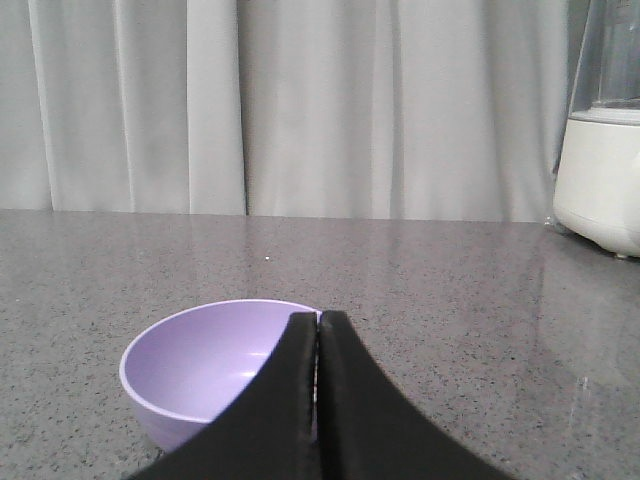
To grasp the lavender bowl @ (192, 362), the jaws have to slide left.
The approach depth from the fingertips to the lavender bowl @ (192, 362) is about 7 in.
